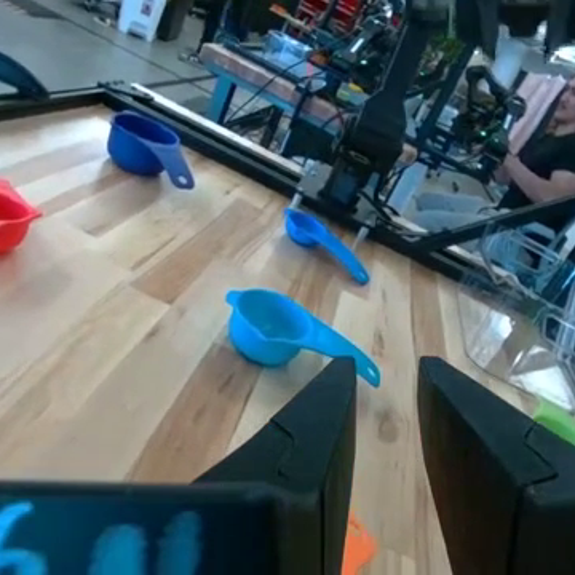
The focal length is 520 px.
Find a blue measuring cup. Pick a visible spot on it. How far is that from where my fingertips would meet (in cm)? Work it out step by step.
Where the fingertips would meet: at (392, 382), depth ≈ 11.0 cm
Blue measuring cup: at (307, 232), depth ≈ 62.8 cm
Ahead = object depth - fingertip depth = 62.8 - 11.0 = 51.8 cm
Right of the fingertips ≈ -5.5 cm
Down from the fingertips ≈ -9.1 cm
Distance = √(ahead² + right² + down²) = √(51.8² + (-5.5)² + (-9.1)²) = 52.9 cm
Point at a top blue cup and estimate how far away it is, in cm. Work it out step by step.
Location: (144, 144)
Edge pixels: (109, 135), (183, 158)
Size in the image = √((183 - 109)² + (158 - 135)²) = 77 px
Real size ≈ 8.8 cm
Distance = focal length · real size / size in the image = 520 · 8.8 / 77 = 59.4 cm
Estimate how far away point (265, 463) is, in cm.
6.2
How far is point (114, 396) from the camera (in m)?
0.316
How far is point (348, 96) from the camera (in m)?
1.891
